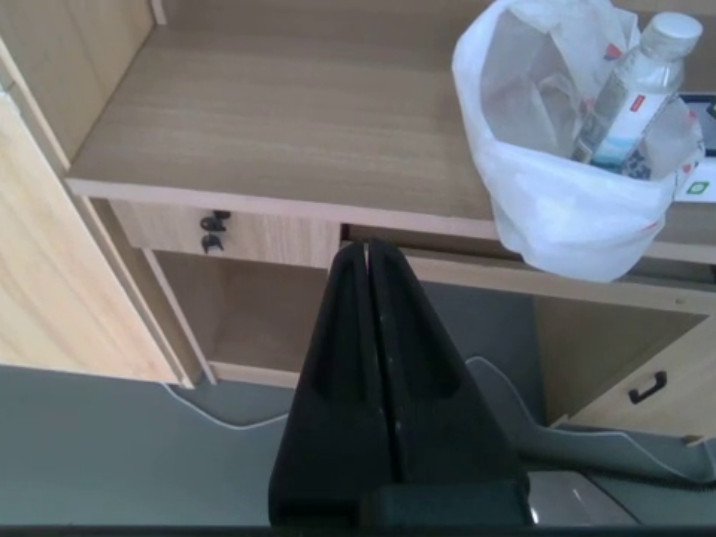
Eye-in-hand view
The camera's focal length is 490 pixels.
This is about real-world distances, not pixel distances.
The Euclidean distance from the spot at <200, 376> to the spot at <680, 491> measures 42 inches.
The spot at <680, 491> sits 43 inches from the camera.
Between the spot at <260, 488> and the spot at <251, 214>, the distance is 28 inches.
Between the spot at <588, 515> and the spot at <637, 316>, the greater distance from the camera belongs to the spot at <588, 515>.
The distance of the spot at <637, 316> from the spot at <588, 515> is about 19 inches.
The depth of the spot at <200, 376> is 43 inches.
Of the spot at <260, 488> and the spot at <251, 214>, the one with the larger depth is the spot at <260, 488>.
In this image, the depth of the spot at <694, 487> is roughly 43 inches.
